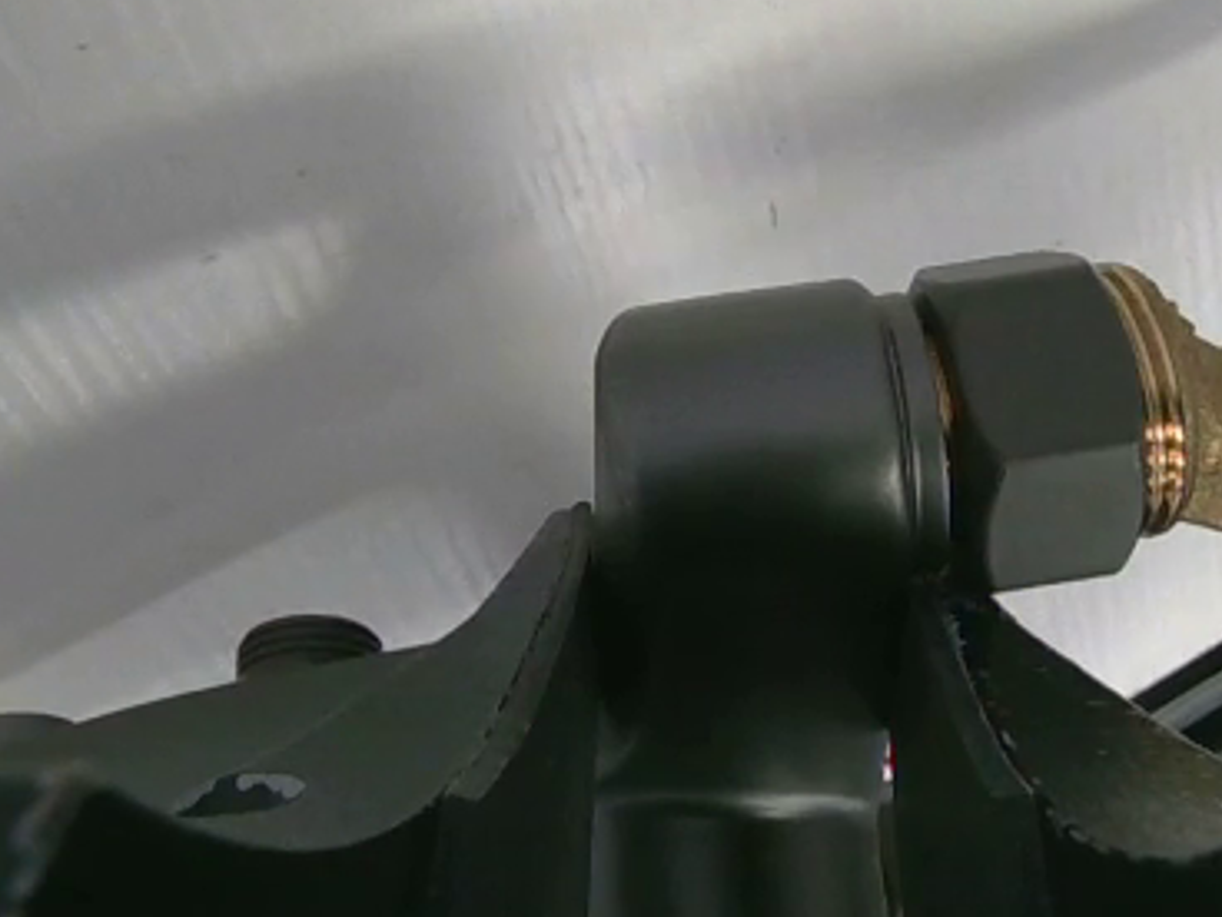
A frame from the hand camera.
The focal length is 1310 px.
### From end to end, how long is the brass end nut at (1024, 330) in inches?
It's 1.1 in long.

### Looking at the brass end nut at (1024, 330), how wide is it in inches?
0.6 in, roughly.

